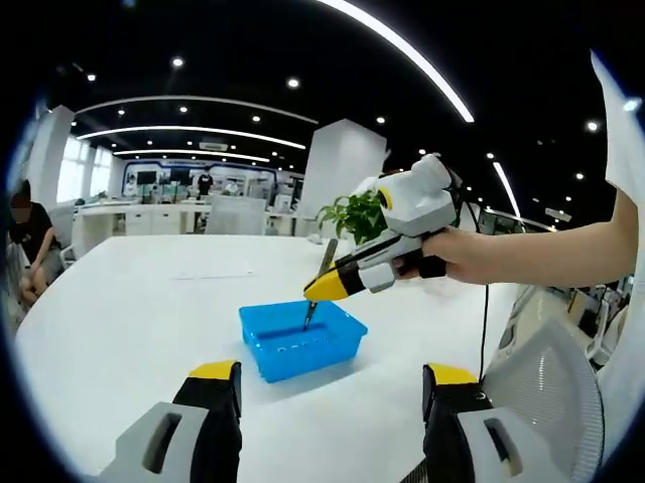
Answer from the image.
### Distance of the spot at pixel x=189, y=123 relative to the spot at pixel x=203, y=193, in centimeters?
173.6 cm

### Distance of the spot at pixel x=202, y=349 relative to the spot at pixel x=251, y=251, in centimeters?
60.5 cm

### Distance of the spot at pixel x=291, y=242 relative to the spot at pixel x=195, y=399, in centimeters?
110.1 cm

